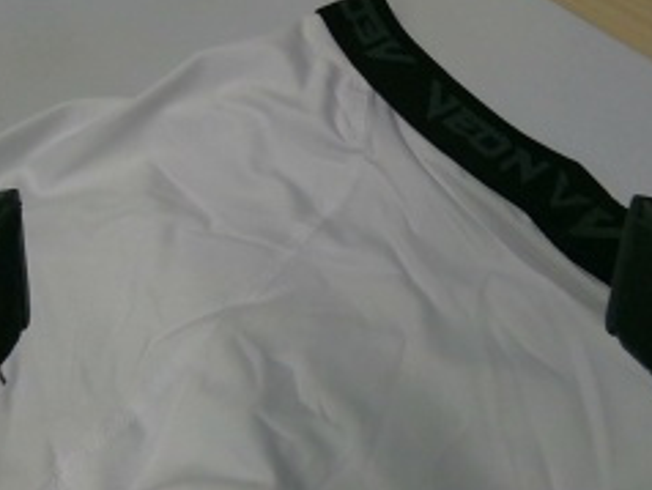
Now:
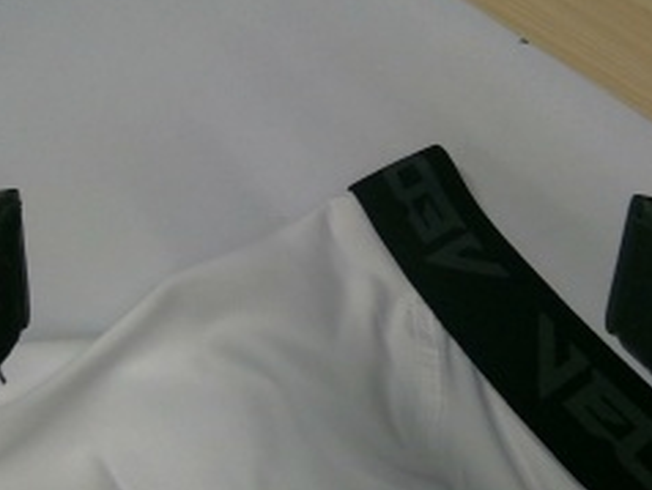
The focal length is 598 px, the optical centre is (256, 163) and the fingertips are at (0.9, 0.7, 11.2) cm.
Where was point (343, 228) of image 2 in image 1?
[311, 33]
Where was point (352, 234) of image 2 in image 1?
[316, 36]
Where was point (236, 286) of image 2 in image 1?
[239, 62]
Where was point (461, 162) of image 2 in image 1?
[391, 1]
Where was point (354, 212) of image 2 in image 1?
[319, 24]
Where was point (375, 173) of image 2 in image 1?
[333, 3]
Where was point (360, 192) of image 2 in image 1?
[323, 13]
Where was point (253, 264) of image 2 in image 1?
[251, 48]
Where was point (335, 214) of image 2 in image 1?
[306, 25]
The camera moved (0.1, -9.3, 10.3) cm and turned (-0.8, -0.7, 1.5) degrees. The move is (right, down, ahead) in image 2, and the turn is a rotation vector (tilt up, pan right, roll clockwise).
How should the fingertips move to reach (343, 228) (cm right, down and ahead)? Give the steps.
Same point in image 1: (311, 33)
Lens distortion: small
Corrected for the turn = (311, 33) rotated by (0.8, 0.7, -1.5) degrees = (315, 23)
Parallax in y = 23 - 228 = -205 px
Pixels from centre = 23 - 163 = -140 px
Depth = (focal length · move down - pixels from centre · move ahead) / parallax = (598 · (-9.3) - (-140) · 10.3) / (-205) = (-5561.4 - (-1442)) / (-205) = -4119.4 / (-205) = 20.1 cm
Right of the camera = (x - centre x) · depth / focal length = (343 - 256) · 20.1 / 598 = 2.9 cm
Down from the camera = (y - centre y) · depth / focal length = (228 - 163) · 20.1 / 598 = 2.2 cm
From the fingertips = (right, down, depth) - fingertips = (2.9, 2.2, 20.1) - (0.9, 0.7, 11.2) = (2.0, 1.5, 8.9) cm
Would the fingertips close on that exact spot? no
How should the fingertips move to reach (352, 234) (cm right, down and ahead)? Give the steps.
Same point in image 1: (316, 36)
Lens distortion: small
Corrected for the turn = (316, 36) rotated by (0.8, 0.7, -1.5) degrees = (320, 25)
Parallax in y = 25 - 234 = -209 px
Pixels from centre = 25 - 163 = -138 px
Depth = (focal length · move down - pixels from centre · move ahead) / parallax = (598 · (-9.3) - (-138) · 10.3) / (-209) = (-5561.4 - (-1421.4)) / (-209) = -4140 / (-209) = 19.8 cm
Right of the camera = (x - centre x) · depth / focal length = (352 - 256) · 19.8 / 598 = 3.2 cm
Down from the camera = (y - centre y) · depth / focal length = (234 - 163) · 19.8 / 598 = 2.4 cm
From the fingertips = (right, down, depth) - fingertips = (3.2, 2.4, 19.8) - (0.9, 0.7, 11.2) = (2.3, 1.7, 8.6) cm
Would the fingertips close on that exact spot? no
